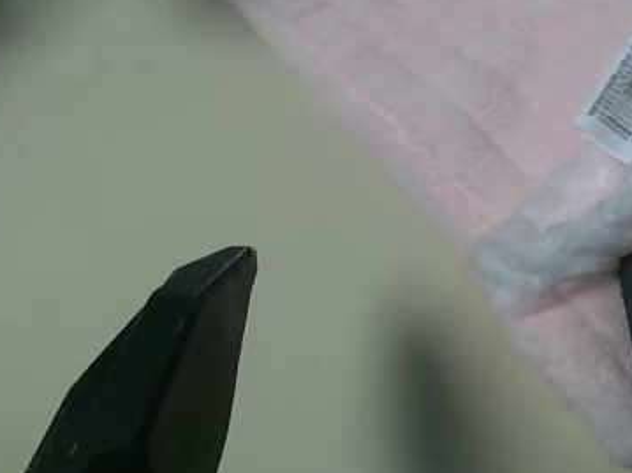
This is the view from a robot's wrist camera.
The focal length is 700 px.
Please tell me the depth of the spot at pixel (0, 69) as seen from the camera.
11.2 inches
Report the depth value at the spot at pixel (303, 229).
7.3 inches
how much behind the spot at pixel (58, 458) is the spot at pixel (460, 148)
3.5 inches
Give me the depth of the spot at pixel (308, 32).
8.3 inches
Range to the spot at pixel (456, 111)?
6.7 inches
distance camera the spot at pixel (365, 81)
7.6 inches
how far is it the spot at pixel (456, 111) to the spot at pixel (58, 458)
4.9 inches
